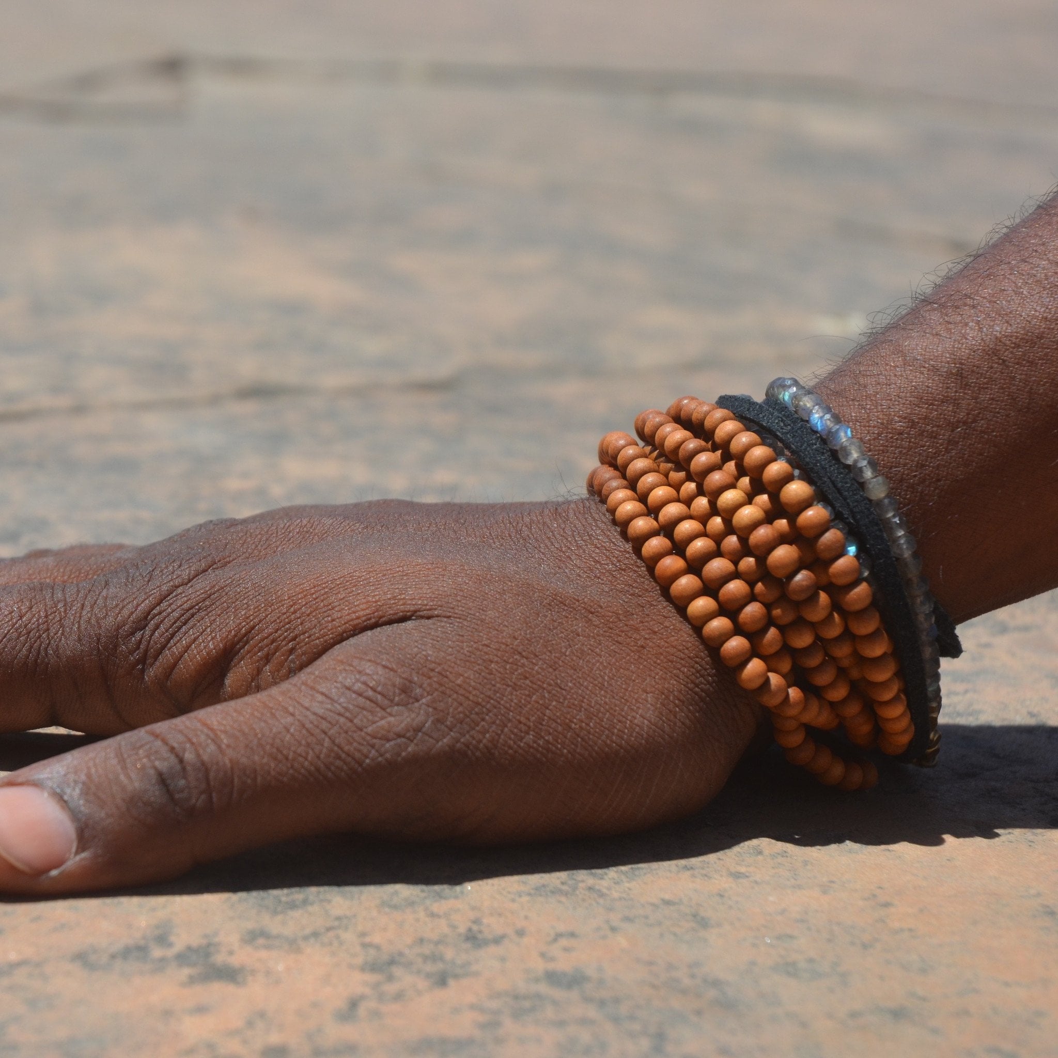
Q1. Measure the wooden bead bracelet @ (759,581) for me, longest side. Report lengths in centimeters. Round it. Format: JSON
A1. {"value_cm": 7}

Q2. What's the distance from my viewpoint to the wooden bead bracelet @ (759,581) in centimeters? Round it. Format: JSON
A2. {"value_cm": 34}

